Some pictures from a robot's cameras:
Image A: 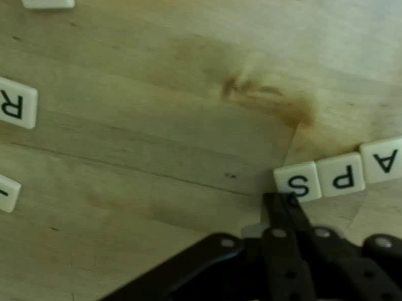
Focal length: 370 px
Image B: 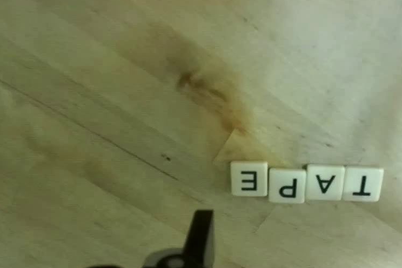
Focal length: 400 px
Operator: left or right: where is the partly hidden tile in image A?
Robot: right
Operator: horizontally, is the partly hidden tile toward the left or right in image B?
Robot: right
